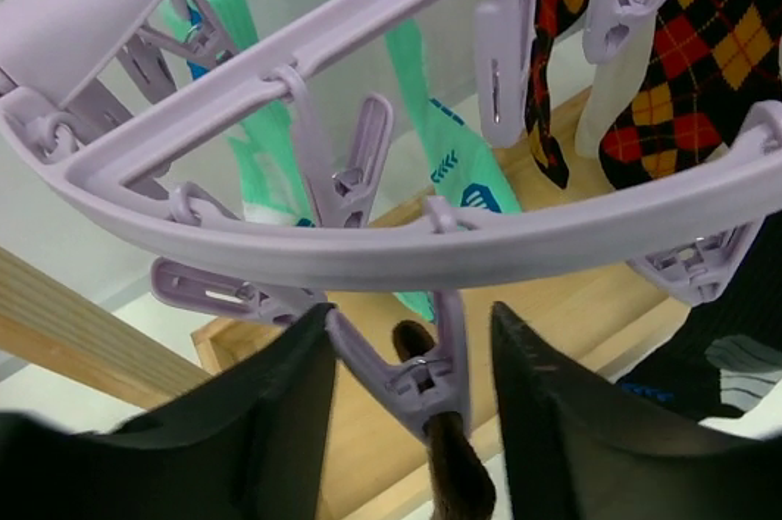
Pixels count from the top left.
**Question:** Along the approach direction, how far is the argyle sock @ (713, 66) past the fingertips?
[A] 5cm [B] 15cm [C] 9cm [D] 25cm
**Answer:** D

